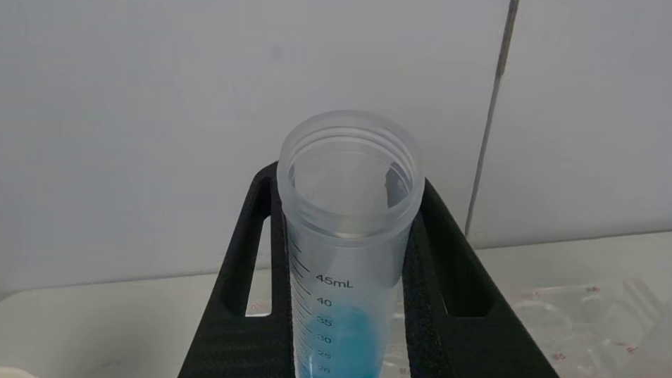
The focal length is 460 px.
<question>Which is nearest the camera out of the spot at (625, 51) and the spot at (69, 280)?</question>
<answer>The spot at (625, 51) is closer.</answer>
<question>Which is nearest the camera out of the spot at (52, 146) and the spot at (667, 367)?</question>
<answer>The spot at (667, 367) is closer.</answer>
<question>Which is nearest the camera out of the spot at (646, 185) and the spot at (144, 156)?</question>
<answer>The spot at (144, 156) is closer.</answer>
<question>please estimate depth for the spot at (200, 183)
(in inches)</question>
<answer>It's roughly 12.3 inches from the lens.</answer>
<question>What's the spatial distance between the spot at (646, 185) and the spot at (667, 367)? (in inches)</question>
<answer>It's about 7.9 inches.</answer>
<question>I want to know how far the spot at (200, 183) is from the spot at (625, 51). (in inches)</question>
<answer>Straight line: 11.3 inches.</answer>
<question>Distance of the spot at (52, 146) relative to the spot at (69, 280)? (in inches)</question>
<answer>Roughly 5.2 inches.</answer>
